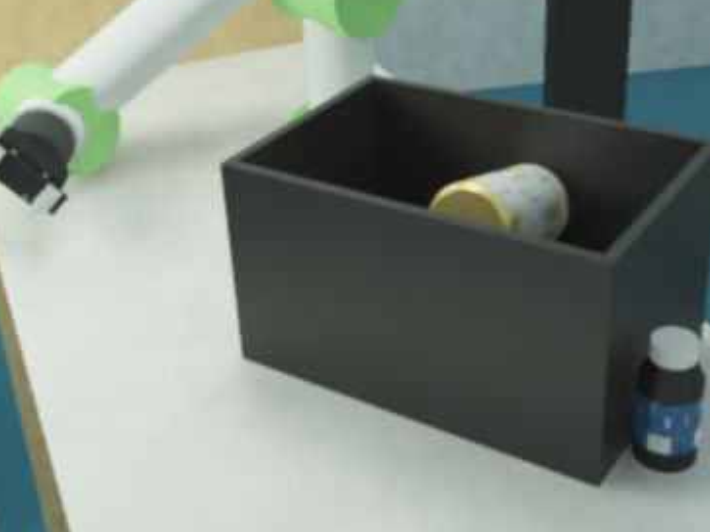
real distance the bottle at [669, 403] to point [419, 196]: 32.0 centimeters
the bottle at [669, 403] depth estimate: 74.9 centimeters
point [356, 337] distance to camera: 83.3 centimeters
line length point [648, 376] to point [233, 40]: 92.5 centimeters
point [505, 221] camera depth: 79.8 centimeters
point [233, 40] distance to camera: 152.6 centimeters
